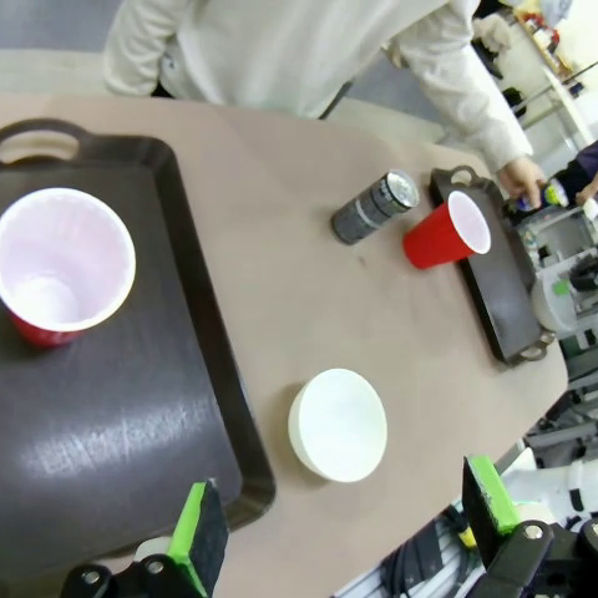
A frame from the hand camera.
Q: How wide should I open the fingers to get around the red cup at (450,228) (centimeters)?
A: Somewhere near 8.1 cm.
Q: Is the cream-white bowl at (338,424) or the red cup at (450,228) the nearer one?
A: That's the cream-white bowl.
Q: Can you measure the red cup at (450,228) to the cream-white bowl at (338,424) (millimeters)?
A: 315 mm or so.
